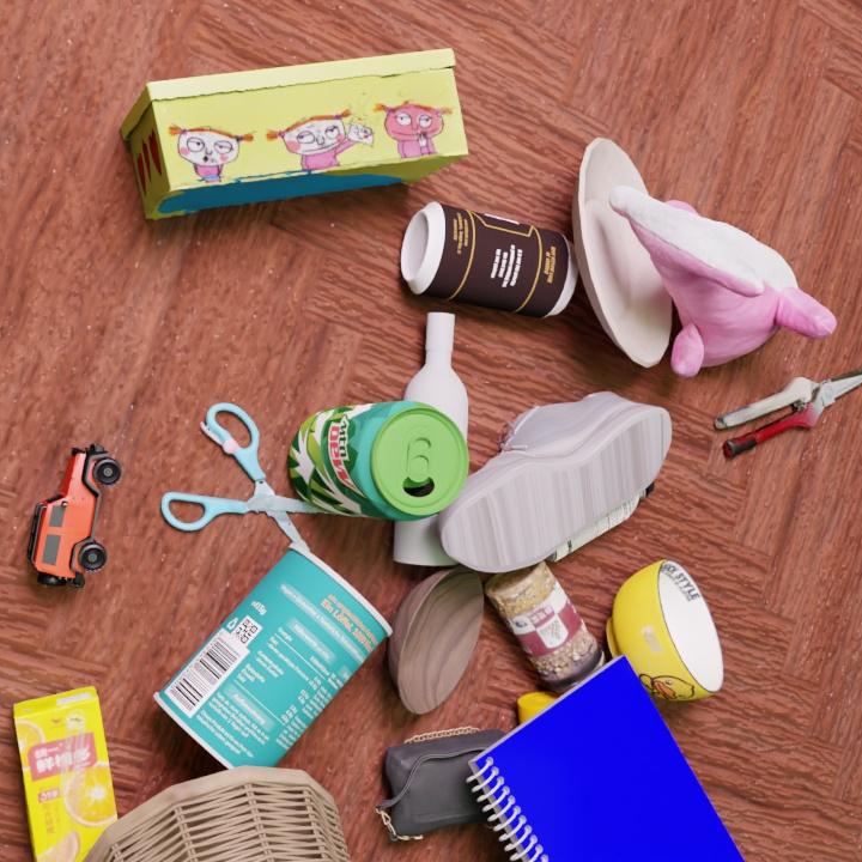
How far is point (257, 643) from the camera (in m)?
0.74
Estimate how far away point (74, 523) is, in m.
0.74
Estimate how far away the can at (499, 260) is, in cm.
87.1
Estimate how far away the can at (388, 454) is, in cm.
79.4
